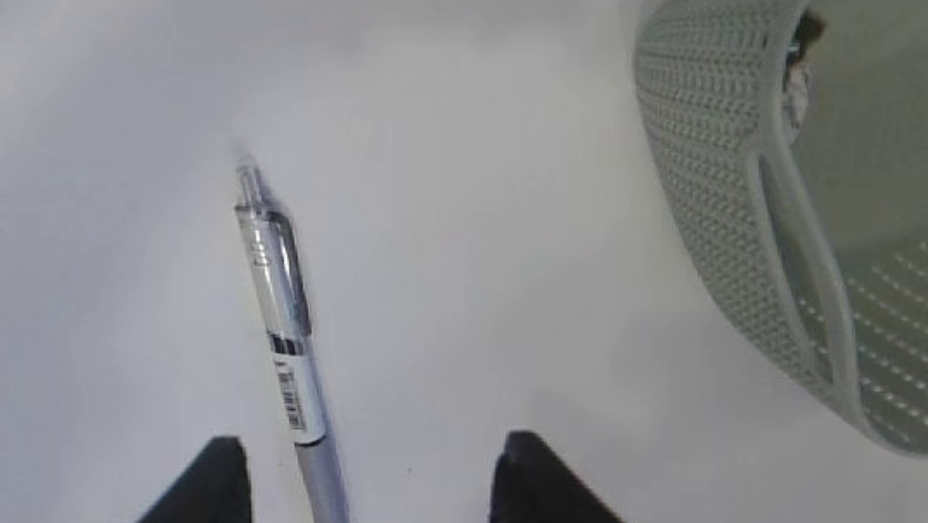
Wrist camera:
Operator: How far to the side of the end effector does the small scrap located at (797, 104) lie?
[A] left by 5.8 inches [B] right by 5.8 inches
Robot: [B] right by 5.8 inches
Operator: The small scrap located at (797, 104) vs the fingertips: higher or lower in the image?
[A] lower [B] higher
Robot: [B] higher
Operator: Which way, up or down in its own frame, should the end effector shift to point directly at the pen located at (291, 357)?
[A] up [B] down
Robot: [B] down
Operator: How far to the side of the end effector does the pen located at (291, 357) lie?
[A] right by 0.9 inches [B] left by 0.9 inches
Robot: [B] left by 0.9 inches
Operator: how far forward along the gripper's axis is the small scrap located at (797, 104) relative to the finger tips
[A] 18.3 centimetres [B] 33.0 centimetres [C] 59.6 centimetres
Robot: [A] 18.3 centimetres
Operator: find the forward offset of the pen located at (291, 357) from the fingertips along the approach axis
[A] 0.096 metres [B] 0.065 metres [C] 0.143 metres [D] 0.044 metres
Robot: [C] 0.143 metres
